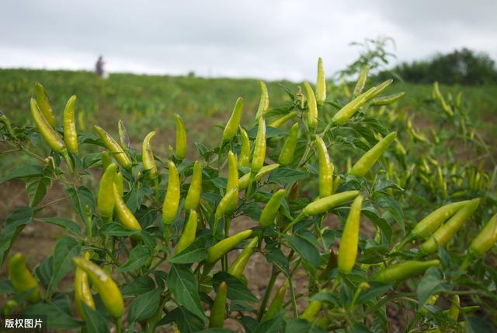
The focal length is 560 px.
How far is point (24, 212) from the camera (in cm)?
49.4
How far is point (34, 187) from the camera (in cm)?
53.2
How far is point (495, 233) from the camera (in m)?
0.435
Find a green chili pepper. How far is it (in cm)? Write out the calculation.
Pixel: (350, 238)
Edge pixels: (344, 273), (358, 195)
Span in the image = √((358 − 344)² + (273 − 195)²) = 79 px
Physical span ≈ 6.2 cm
Depth = focal length × physical span / span in the image = 560 × 6.2 / 79 = 43.9 cm
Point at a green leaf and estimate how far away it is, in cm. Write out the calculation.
Pixel: (62, 260)
Edge pixels: (49, 293), (71, 237)
Span in the image = √((71 − 49)² + (293 − 237)²) = 60 px
Physical span ≈ 4.8 cm
Depth = focal length × physical span / span in the image = 560 × 4.8 / 60 = 44.8 cm
